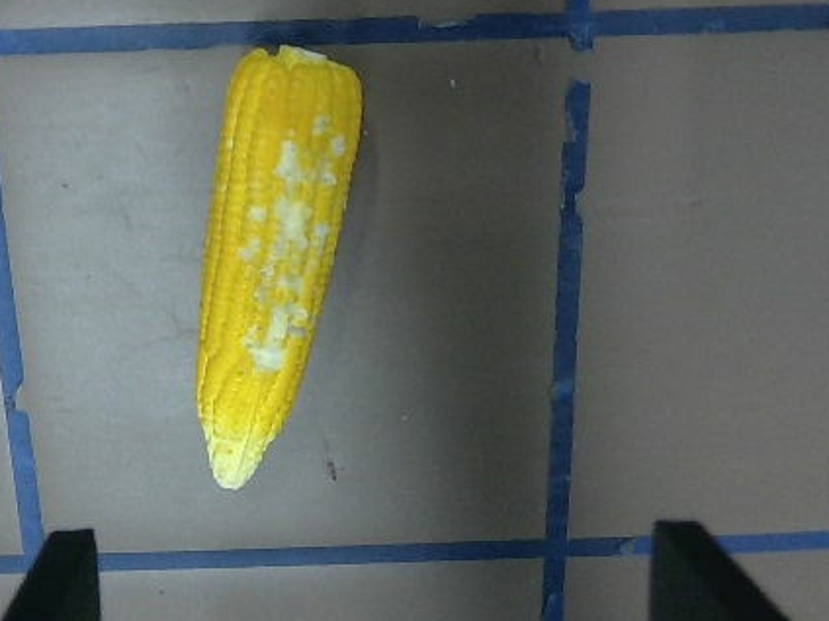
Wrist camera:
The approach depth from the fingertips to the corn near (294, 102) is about 15 cm.
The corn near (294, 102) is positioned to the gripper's left.
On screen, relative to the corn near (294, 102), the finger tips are lower.
